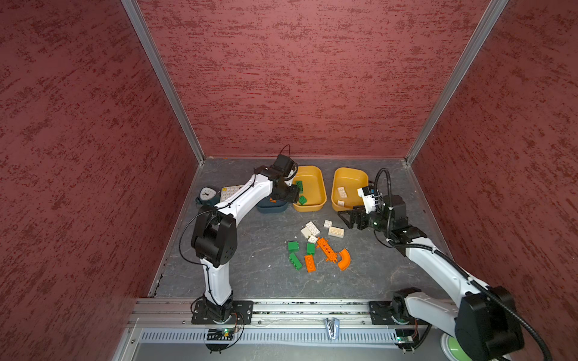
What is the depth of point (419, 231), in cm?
61.8
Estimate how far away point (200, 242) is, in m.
0.511
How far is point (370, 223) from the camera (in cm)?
73.5
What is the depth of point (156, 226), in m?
0.881
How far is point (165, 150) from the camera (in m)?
0.942
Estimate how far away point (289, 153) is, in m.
1.255
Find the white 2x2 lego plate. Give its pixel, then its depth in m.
(343, 194), 1.068 m
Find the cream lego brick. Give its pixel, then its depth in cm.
(343, 193), 107.3 cm
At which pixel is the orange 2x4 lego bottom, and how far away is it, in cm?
(310, 264), 85.6 cm
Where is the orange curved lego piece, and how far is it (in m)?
(344, 264), 0.857 m
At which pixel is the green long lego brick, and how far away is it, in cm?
(295, 261), 84.9 cm
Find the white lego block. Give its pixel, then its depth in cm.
(306, 233), 94.0 cm
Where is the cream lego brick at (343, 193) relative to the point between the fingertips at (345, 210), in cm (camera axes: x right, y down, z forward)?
4.0, -4.8, 23.4
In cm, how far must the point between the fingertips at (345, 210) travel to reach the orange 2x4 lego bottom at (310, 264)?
25.7
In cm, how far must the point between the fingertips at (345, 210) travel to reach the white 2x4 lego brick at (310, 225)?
19.6
